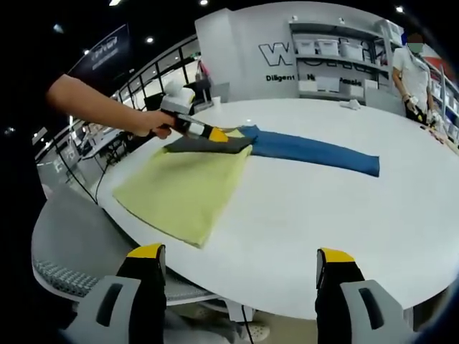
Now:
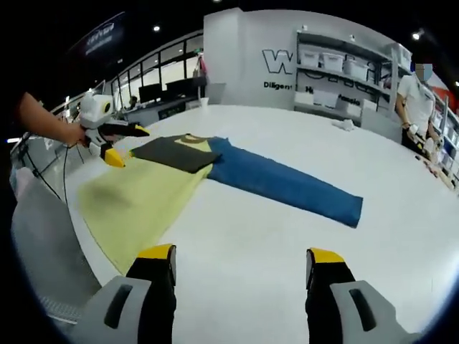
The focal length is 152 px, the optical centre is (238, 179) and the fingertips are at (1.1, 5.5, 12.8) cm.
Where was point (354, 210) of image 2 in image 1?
[374, 165]
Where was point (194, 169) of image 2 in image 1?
[237, 150]
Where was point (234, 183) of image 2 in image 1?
[277, 155]
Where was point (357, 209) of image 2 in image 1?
[376, 164]
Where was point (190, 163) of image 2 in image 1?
[231, 146]
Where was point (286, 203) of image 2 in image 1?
[322, 164]
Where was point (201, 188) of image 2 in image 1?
[249, 163]
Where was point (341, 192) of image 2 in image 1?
[361, 154]
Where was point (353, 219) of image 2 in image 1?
[375, 171]
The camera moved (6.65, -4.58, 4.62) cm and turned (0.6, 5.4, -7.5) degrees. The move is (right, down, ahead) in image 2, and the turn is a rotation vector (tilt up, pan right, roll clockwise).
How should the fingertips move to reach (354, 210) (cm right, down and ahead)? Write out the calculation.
In image 1: (374, 165)
Lens distortion: too large to triangulate
Estimated depth ≈ 20.8 cm
Right of the camera ≈ 20.6 cm
Down from the camera ≈ 5.6 cm
From the fingertips = (right, down, depth) - fingertips = (20.6, 5.6, 20.8) - (1.1, 5.5, 12.8) = (19.5, 0.1, 8.0) cm
Between the fingers? no
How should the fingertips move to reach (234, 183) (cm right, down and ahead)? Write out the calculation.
In image 1: (277, 155)
Lens distortion: small
With the camera's turn undone = (277, 155) rotated by (-0.6, -5.4, 7.5) degrees = (265, 161)
Disparity in x = 265 - 234 = 31 px
Pixels from centre = 265 - 238 = 27 px
Depth = (focal length · move right - pixels from centre · move ahead) / disparity = (152 · 6.65 - 27 · 4.62) / 31 = (1010.8 - 124.74) / 31 = 886.06 / 31 = 28.6 cm
Right of the camera ≈ -0.6 cm
Down from the camera ≈ 0.7 cm
From the fingertips = (right, down, depth) - fingertips = (-0.6, 0.7, 28.6) - (1.1, 5.5, 12.8) = (-1.7, -4.8, 15.8) cm
Between the fingers? no
